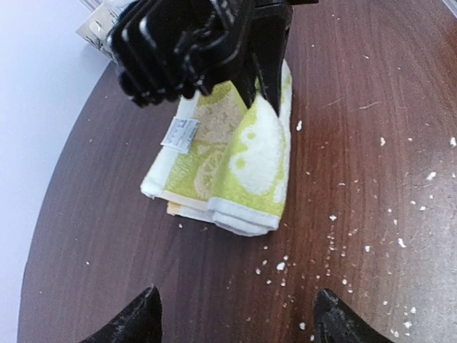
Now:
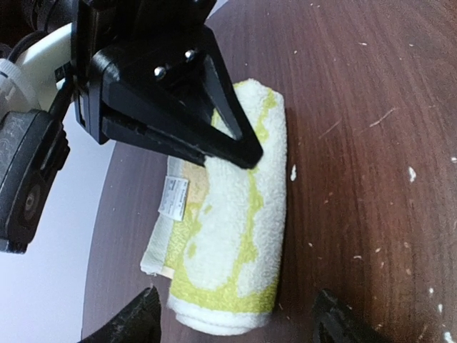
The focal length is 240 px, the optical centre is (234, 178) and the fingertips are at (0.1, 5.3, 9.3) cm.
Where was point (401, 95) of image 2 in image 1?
[384, 96]
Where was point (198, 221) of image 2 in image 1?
[242, 143]
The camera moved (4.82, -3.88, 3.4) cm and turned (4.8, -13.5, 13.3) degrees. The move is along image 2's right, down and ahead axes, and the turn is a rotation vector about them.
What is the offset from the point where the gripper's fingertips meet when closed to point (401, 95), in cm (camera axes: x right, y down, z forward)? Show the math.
In image 1: (384, 96)
Lens distortion: too large to triangulate
Depth: about 9.4 cm
Right of the camera: about 8.3 cm
Down from the camera: about -4.1 cm
Offset = (right, down, depth) - fingertips = (8.3, -4.1, 9.4) - (0.1, 5.3, 9.3) = (8.2, -9.4, 0.1) cm
Between the fingers? no
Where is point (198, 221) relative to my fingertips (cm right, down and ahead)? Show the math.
In image 1: (242, 143)
Lens distortion: small
Corrected for the turn = (242, 143) rotated by (-4.8, 13.5, -13.3) degrees = (293, 155)
Disparity in x = 293 - 198 = 95 px
Pixels from centre = 293 - 234 = 59 px
Depth = (focal length * move right - pixels from centre * move ahead) / disparity = (240 * 4.82 - 59 * 3.4) / 95 = (1156.8 - 200.6) / 95 = 956.2 / 95 = 10.1 cm
Right of the camera = (x - centre x) * depth / focal length = (198 - 234) * 10.1 / 240 = -1.5 cm
Down from the camera = (y - centre y) * depth / focal length = (221 - 178) * 10.1 / 240 = 1.8 cm
Offset = (right, down, depth) - fingertips = (-1.5, 1.8, 10.1) - (0.1, 5.3, 9.3) = (-1.6, -3.5, 0.8) cm
Between the fingers? no
